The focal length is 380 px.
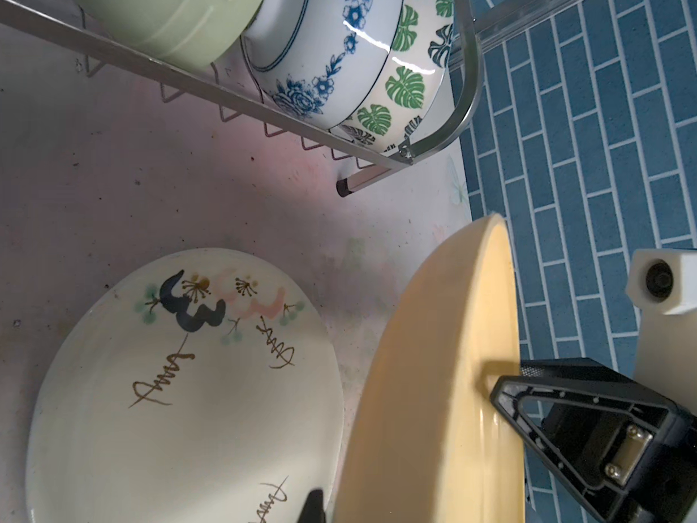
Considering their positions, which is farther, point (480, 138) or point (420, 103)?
point (480, 138)

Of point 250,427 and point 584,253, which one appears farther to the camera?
point 584,253

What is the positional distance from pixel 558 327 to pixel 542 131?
1.076 feet

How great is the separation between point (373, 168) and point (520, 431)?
0.255m

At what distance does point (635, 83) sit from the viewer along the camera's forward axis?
2.002 feet

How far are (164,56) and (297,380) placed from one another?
0.674 ft

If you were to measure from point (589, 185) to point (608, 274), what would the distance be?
0.465 feet

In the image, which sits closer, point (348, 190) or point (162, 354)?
point (162, 354)

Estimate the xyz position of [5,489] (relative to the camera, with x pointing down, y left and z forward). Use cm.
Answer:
(9.2, 14.9, 16.0)

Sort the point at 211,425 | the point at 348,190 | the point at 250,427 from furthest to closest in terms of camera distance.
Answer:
1. the point at 348,190
2. the point at 250,427
3. the point at 211,425

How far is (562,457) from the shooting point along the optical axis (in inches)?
7.07

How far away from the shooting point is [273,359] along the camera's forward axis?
270 millimetres

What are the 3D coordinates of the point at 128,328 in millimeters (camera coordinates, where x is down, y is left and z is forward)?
(33, 114, 198)

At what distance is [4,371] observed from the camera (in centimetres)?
16.8

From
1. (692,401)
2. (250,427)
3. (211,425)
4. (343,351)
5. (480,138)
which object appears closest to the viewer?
(692,401)

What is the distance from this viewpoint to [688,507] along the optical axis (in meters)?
0.156

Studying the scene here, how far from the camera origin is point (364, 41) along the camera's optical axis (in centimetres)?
20.5

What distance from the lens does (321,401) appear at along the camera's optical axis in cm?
29.7

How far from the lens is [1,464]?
0.161m

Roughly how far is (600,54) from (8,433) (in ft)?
2.734

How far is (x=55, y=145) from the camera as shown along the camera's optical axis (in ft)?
0.664

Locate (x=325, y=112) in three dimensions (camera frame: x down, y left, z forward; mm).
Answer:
(-83, 14, 235)

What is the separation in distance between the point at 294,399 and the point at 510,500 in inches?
6.01
